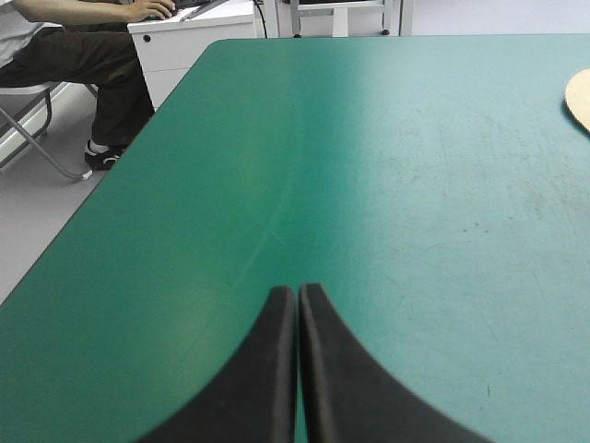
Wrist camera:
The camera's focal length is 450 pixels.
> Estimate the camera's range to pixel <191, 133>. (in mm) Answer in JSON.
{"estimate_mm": 538}
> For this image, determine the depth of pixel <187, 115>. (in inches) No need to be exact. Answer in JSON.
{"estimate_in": 22}
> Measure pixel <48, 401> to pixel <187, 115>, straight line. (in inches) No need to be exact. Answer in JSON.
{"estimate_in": 14}
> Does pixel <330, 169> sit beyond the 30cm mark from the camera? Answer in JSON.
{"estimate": true}
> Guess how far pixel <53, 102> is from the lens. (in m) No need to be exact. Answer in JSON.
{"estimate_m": 2.02}
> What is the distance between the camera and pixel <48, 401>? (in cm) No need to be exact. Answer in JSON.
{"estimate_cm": 29}
